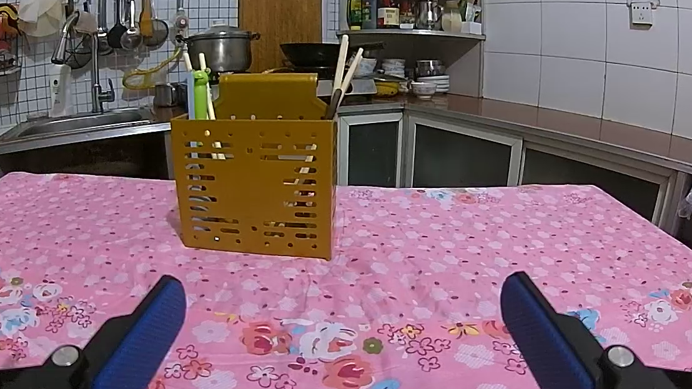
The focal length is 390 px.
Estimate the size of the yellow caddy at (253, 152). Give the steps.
Actual size ~ 18.4 cm
Edge pixels: (253, 74), (253, 252)
Size in pixels = 252 - 74 = 178 px
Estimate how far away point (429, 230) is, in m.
0.413
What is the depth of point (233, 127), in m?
0.330
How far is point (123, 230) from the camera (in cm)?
37.7
